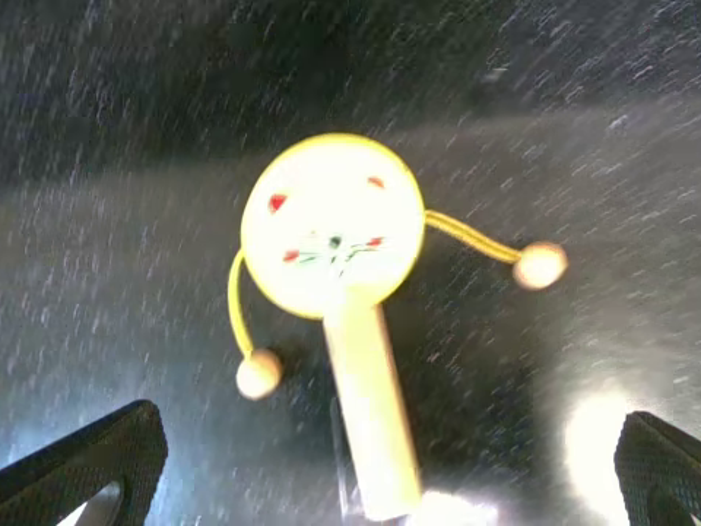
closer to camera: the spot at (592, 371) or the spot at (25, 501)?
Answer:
The spot at (25, 501), I think.
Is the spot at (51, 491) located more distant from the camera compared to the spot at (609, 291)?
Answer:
Nope
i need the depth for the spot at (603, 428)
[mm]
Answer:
I'd estimate 125 mm.
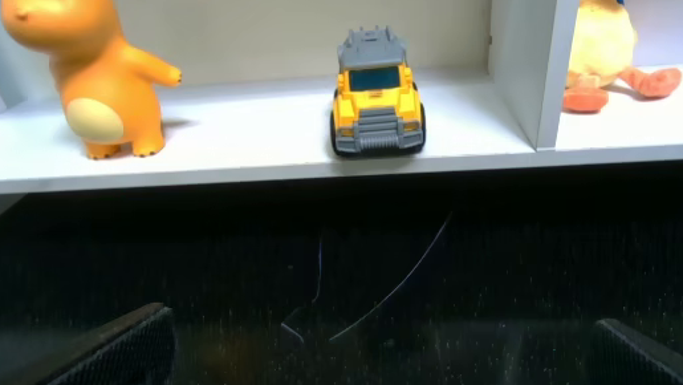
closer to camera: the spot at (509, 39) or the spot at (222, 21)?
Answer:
The spot at (509, 39), I think.
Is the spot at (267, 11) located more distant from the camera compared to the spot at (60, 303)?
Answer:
Yep
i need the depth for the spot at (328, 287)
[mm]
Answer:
I'd estimate 327 mm.
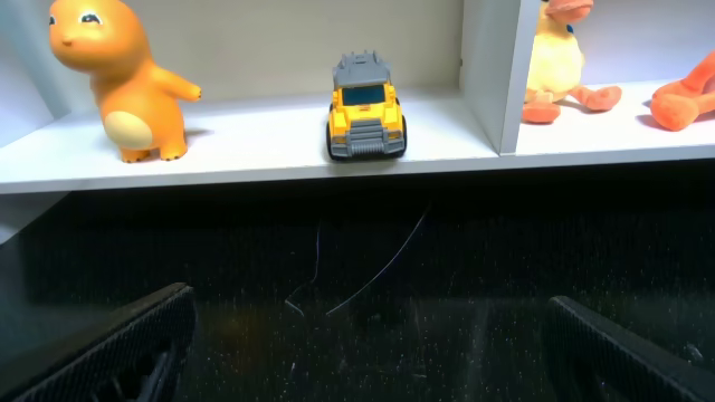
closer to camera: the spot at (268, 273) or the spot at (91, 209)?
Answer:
The spot at (268, 273), I think.
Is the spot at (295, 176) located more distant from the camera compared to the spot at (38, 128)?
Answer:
Nope
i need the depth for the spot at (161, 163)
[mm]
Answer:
I'd estimate 328 mm.
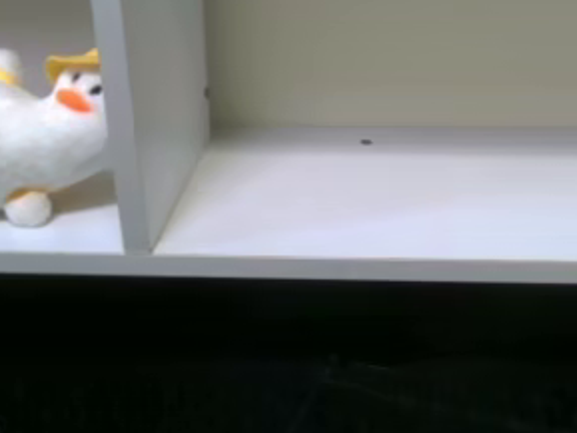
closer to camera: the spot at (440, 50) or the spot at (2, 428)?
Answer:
The spot at (2, 428), I think.
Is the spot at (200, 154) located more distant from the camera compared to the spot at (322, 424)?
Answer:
Yep
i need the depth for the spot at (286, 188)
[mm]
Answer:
I'd estimate 389 mm.
